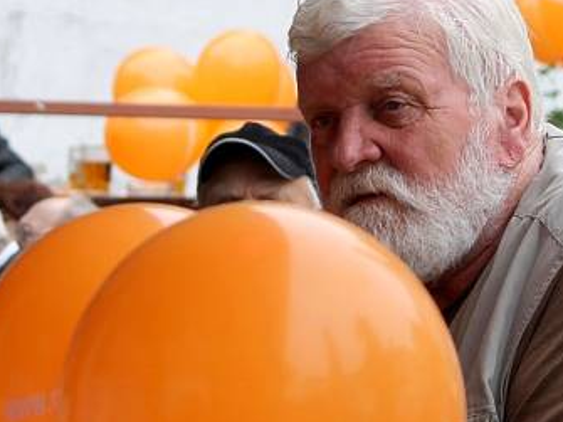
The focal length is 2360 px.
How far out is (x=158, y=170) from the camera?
9482 millimetres

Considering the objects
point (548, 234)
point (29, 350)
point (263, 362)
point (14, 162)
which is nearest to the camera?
point (263, 362)

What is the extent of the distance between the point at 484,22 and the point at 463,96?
12cm

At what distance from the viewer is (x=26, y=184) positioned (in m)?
8.08

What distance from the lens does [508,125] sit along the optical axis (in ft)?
12.4

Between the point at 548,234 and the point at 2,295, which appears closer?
the point at 2,295

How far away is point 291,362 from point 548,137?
2308 millimetres

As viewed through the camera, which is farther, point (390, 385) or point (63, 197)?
point (63, 197)

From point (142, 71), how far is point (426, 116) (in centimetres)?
672

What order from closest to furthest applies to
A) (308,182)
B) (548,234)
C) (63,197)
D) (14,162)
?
1. (548,234)
2. (308,182)
3. (63,197)
4. (14,162)

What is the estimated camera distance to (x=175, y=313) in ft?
5.78

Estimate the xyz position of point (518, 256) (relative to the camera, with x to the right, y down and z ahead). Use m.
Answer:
(0.36, 0.07, 3.60)

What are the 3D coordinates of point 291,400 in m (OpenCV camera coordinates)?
(0.01, 0.14, 1.73)

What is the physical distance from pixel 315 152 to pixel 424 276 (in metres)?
0.30

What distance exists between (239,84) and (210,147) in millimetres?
4514

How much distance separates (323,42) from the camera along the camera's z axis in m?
3.73

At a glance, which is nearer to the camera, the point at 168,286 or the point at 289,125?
the point at 168,286

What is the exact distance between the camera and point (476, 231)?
3.69m

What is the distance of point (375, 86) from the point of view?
370 cm

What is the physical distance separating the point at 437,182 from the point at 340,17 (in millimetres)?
299

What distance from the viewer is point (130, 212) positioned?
91.7 inches

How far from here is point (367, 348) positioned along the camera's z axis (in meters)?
1.76

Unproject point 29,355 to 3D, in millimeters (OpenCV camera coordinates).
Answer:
(-226, 130, 2123)
